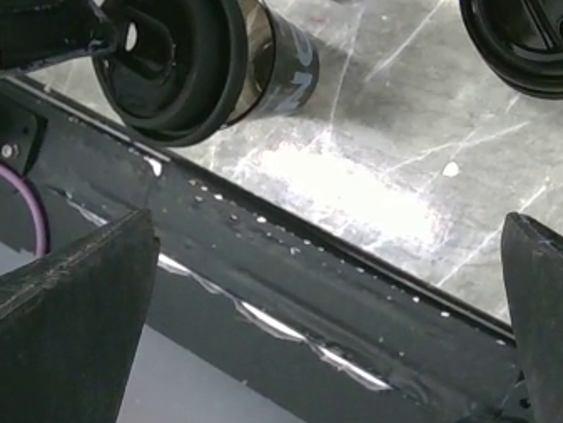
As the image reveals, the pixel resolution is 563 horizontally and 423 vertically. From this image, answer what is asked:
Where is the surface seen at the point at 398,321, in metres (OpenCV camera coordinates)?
(0.077, 0.071, 0.430)

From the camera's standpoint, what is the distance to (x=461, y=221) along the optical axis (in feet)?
1.33

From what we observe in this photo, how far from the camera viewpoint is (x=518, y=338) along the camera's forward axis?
5.30 inches

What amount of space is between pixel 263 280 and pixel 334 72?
15.4 centimetres

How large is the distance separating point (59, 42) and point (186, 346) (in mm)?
281

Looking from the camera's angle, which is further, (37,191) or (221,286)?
(37,191)

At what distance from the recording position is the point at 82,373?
11.8 centimetres

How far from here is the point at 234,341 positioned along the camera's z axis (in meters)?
0.48

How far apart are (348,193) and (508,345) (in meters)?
0.14

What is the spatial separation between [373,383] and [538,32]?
0.823ft

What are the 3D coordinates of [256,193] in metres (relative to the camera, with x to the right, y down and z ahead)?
(-0.017, -0.014, 0.473)

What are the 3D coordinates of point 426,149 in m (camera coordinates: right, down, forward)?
(0.093, -0.039, 0.412)

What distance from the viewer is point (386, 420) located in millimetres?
438

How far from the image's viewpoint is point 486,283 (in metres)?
0.40

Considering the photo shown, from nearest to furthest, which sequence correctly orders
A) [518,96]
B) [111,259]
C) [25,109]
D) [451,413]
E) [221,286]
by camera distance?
[111,259] < [518,96] < [451,413] < [221,286] < [25,109]

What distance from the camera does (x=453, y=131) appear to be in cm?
40.3

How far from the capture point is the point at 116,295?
13.3 cm

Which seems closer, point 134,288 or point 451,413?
point 134,288

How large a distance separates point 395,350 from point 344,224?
0.288ft

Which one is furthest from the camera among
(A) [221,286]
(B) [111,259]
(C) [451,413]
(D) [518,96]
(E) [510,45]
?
(A) [221,286]

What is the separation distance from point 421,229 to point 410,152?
0.164ft

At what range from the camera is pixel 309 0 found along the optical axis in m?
0.44

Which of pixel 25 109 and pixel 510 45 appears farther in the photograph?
pixel 25 109
